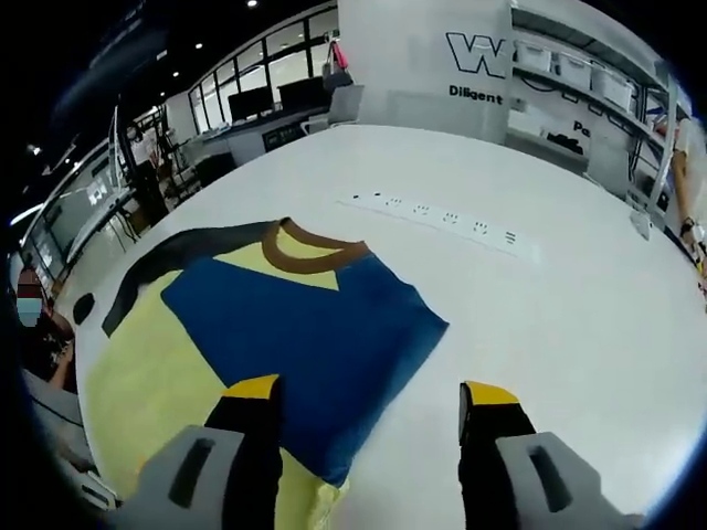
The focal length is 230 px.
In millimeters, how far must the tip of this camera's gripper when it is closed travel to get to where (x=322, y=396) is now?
54

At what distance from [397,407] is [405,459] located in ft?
0.127

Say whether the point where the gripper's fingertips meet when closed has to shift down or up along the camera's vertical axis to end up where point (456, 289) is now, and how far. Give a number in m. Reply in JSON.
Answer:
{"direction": "up", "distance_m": 0.043}

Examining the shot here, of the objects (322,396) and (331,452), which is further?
(322,396)

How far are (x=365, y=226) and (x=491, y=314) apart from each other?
17.9cm

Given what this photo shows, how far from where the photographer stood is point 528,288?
20.0 cm

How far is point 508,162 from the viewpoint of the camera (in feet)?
1.565

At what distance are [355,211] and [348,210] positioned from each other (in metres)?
0.011

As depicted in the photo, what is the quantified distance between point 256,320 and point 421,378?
0.485 feet

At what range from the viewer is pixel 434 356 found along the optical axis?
6.48 inches

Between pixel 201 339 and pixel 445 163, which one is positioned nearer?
pixel 201 339

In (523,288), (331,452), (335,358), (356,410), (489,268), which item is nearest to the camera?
(331,452)

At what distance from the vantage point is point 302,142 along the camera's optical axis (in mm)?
672

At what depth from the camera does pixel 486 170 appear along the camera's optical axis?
0.423 meters

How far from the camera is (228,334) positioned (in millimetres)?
182

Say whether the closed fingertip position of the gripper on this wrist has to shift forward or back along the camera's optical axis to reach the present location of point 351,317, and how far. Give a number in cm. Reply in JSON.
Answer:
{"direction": "forward", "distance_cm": 6.3}

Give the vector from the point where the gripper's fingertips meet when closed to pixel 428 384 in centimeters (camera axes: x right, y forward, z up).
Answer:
(3.2, 2.2, -2.2)

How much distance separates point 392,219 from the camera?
294mm

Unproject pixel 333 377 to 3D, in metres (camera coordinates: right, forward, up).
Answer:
(-0.024, 0.155, -0.072)

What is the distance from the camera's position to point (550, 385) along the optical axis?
129mm

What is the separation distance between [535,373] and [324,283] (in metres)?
0.207

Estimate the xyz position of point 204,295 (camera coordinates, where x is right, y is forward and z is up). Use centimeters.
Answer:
(-18.2, 21.6, -2.1)

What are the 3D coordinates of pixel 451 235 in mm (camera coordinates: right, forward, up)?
(101, 263, 49)

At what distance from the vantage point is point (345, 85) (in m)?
1.733

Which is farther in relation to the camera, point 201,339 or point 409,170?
point 409,170

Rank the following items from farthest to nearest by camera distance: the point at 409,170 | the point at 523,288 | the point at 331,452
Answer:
1. the point at 409,170
2. the point at 523,288
3. the point at 331,452

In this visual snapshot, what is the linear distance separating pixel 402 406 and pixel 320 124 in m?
2.316
